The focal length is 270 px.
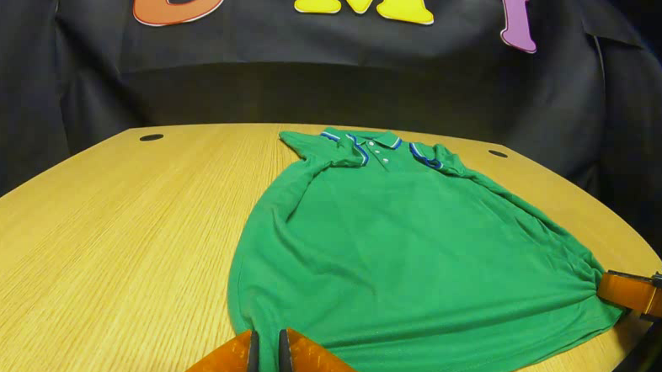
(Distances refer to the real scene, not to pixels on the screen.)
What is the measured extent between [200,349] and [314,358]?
0.197 ft

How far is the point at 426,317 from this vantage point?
0.136m

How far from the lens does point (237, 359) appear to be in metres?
0.084

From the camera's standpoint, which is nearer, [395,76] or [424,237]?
[424,237]

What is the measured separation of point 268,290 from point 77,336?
0.126 m

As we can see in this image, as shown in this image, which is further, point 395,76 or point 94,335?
point 395,76

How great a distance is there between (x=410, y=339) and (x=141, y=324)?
0.504 feet

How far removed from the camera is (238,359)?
3.30 inches

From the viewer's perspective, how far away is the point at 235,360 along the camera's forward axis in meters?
0.083

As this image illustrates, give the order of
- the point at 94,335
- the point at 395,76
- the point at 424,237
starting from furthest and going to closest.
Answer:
the point at 395,76 → the point at 424,237 → the point at 94,335

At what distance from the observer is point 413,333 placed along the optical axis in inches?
4.95

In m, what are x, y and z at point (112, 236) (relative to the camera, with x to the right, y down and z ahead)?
(-0.178, 0.042, 0.164)

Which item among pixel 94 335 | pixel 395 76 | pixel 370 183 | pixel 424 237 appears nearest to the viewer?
pixel 94 335

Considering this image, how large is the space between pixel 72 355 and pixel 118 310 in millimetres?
47

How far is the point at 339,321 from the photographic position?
0.428ft

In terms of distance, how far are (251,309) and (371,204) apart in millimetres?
161

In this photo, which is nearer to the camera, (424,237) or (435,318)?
(435,318)

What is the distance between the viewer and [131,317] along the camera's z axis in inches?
4.09

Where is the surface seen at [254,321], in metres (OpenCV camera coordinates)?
(-0.038, 0.080, 0.120)

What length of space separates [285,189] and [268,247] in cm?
8.8

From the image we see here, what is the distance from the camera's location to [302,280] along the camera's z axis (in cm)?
15.7

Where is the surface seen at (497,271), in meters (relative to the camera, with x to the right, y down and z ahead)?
(0.142, 0.071, 0.183)

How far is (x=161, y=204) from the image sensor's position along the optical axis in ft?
0.725
